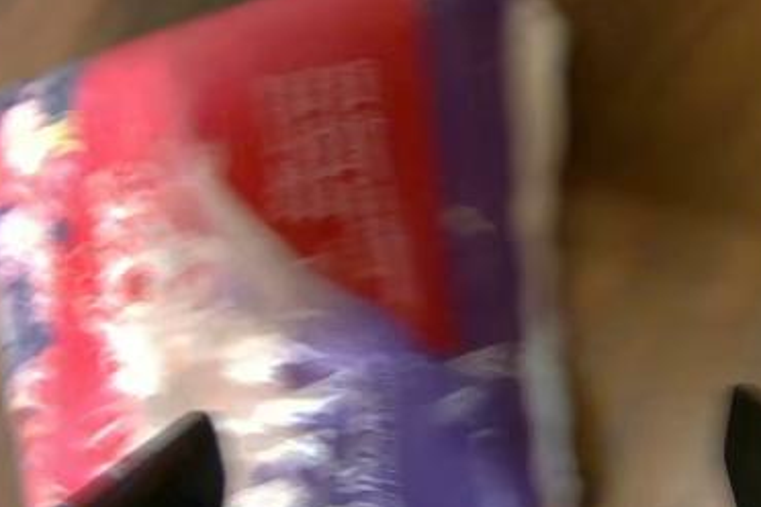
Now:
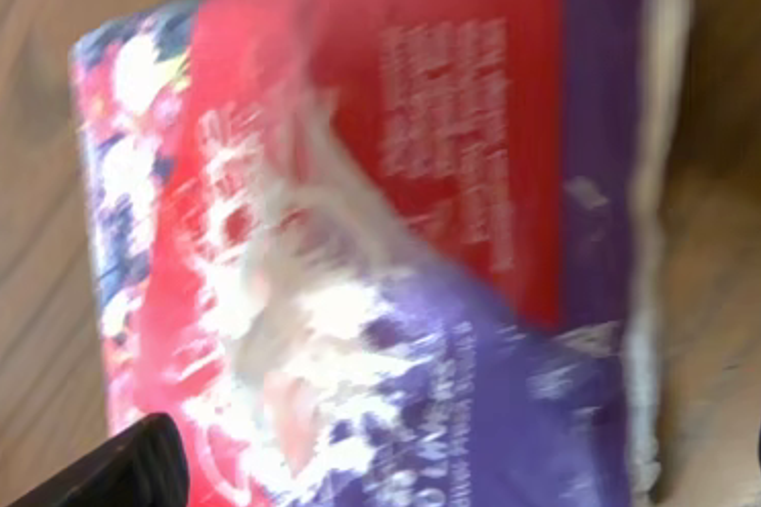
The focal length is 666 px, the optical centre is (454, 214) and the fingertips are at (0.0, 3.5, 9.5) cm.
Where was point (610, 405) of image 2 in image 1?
[510, 425]
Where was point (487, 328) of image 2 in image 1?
[397, 357]
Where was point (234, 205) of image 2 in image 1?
[129, 263]
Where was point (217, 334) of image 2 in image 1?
[126, 395]
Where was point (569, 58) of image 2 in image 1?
[439, 89]
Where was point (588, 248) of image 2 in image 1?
[477, 272]
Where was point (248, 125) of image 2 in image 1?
[136, 183]
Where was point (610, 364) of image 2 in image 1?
[507, 384]
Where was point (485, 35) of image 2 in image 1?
[353, 76]
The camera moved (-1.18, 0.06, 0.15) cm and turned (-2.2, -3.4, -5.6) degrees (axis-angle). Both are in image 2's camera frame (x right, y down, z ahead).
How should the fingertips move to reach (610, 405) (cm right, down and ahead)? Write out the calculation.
In image 1: (510, 425)
Lens distortion: small
With the camera's turn undone = (510, 425) rotated by (2.2, 3.4, 5.6) degrees = (530, 405)
Shift in x = 530 - 610 = -80 px
Pixels from centre = 530 - 454 = 76 px
Depth = (focal length * move right - pixels from centre * move ahead) / shift = (666 * (-1.18) - 76 * 0.15) / (-80) = (-785.88 - 11.4) / (-80) = -797.28 / (-80) = 10.0 cm
Right of the camera = (x - centre x) * depth / focal length = (610 - 454) * 10.0 / 666 = 2.3 cm
Down from the camera = (y - centre y) * depth / focal length = (405 - 214) * 10.0 / 666 = 2.9 cm
From the fingertips = (right, down, depth) - fingertips = (2.3, 2.9, 10.0) - (0.0, 3.5, 9.5) = (2.3, -0.6, 0.5) cm
Between the fingers? maybe
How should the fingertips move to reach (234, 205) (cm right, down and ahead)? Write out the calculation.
In image 1: (129, 263)
Lens distortion: small
With the camera's turn undone = (129, 263) rotated by (2.2, 3.4, 5.6) degrees = (175, 207)
Shift in x = 175 - 234 = -59 px
Pixels from centre = 175 - 454 = -279 px
Depth = (focal length * move right - pixels from centre * move ahead) / shift = (666 * (-1.18) - (-279) * 0.15) / (-59) = (-785.88 - (-41.85)) / (-59) = -744.03 / (-59) = 12.6 cm
Right of the camera = (x - centre x) * depth / focal length = (234 - 454) * 12.6 / 666 = -4.2 cm
Down from the camera = (y - centre y) * depth / focal length = (205 - 214) * 12.6 / 666 = -0.2 cm
From the fingertips = (right, down, depth) - fingertips = (-4.2, -0.2, 12.6) - (0.0, 3.5, 9.5) = (-4.2, -3.7, 3.1) cm
Between the fingers? no
